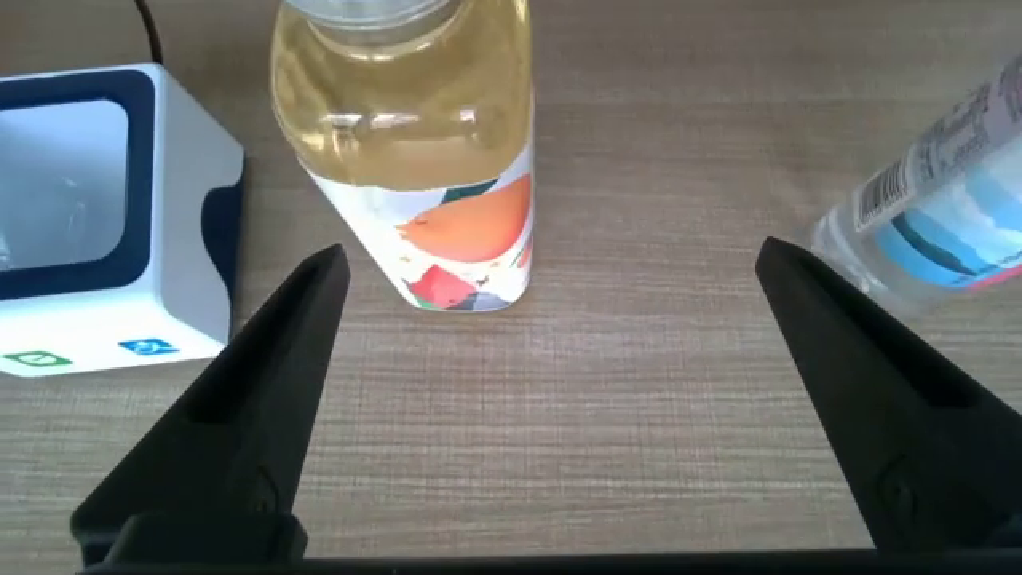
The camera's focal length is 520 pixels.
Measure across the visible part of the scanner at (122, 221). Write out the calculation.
Actual span ≈ 12.1 cm
Edges: (122, 66), (122, 368)
Span in pixels = 368 - 66 = 302 px
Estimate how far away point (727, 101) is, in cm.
26.0
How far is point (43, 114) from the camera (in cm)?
19.6
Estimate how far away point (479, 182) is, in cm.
11.9
